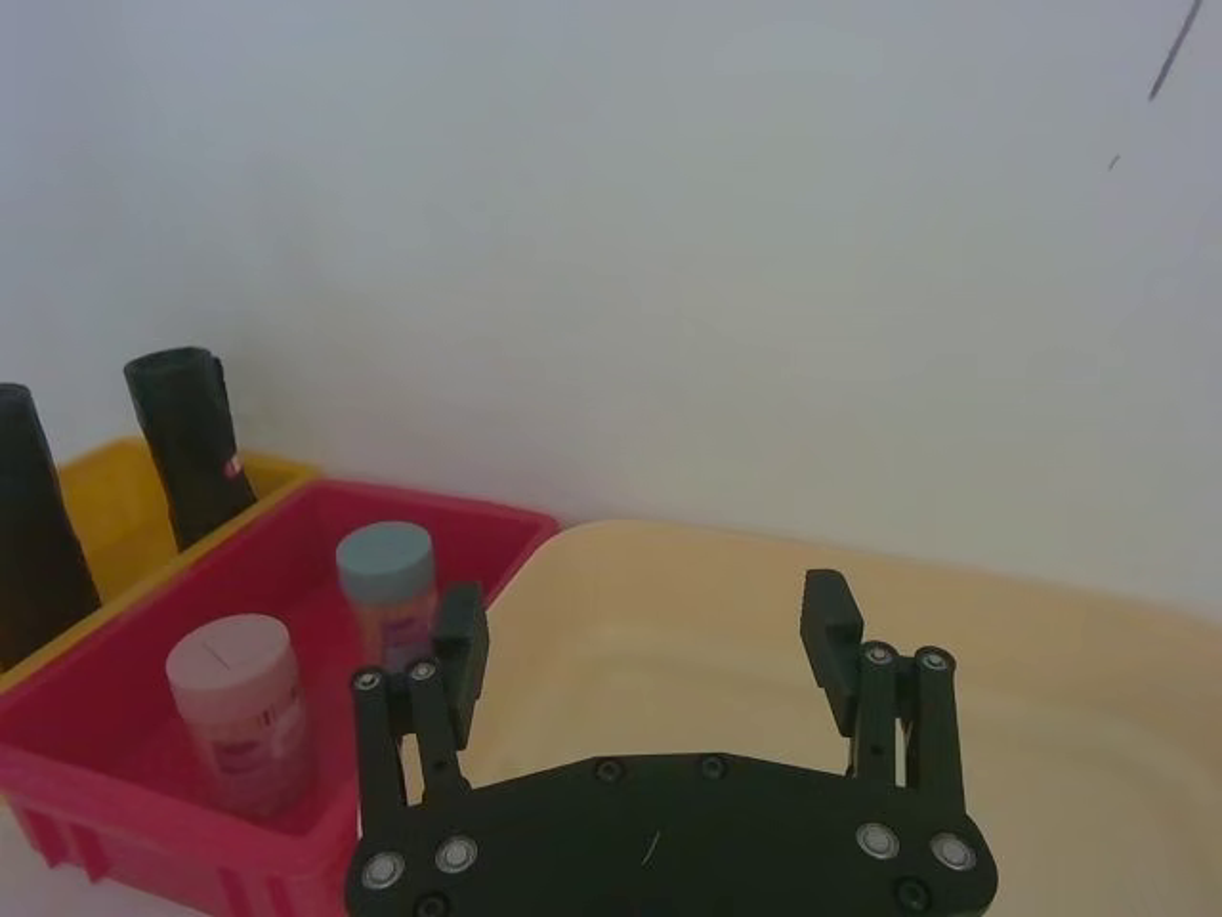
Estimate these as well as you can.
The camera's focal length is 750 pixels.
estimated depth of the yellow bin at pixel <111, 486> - 20.5 in
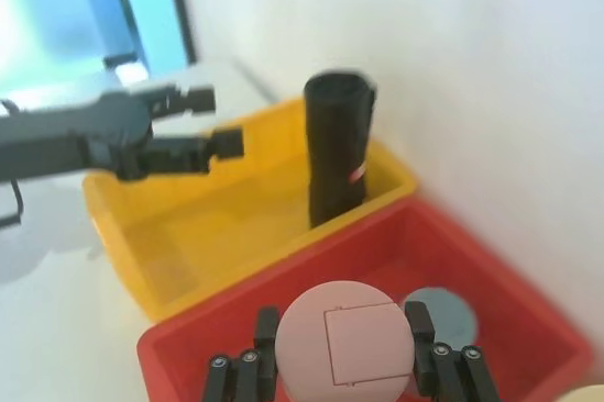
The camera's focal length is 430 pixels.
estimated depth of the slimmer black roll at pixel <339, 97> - 11.3 in
